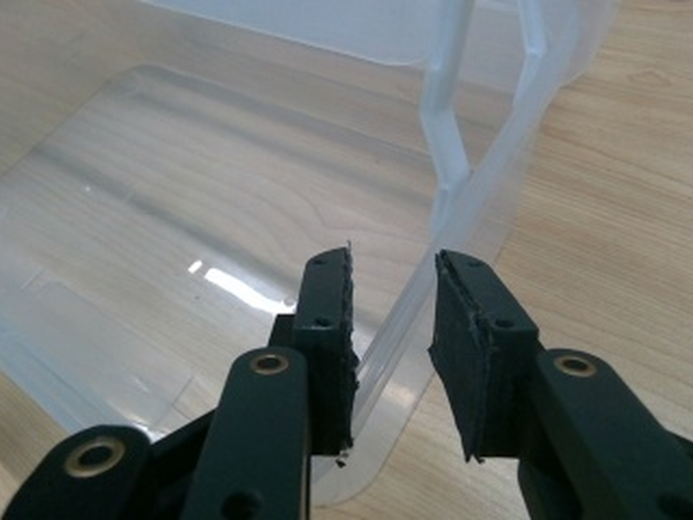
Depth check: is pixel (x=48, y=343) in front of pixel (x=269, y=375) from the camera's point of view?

no

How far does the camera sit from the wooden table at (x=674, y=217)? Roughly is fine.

21 centimeters

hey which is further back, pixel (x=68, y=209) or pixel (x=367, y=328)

pixel (x=68, y=209)

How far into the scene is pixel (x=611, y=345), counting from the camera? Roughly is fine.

19 centimeters

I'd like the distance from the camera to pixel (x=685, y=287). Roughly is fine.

19 centimeters

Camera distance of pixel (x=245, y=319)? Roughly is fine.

22 centimeters

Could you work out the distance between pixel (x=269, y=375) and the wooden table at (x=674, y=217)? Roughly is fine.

22 centimeters

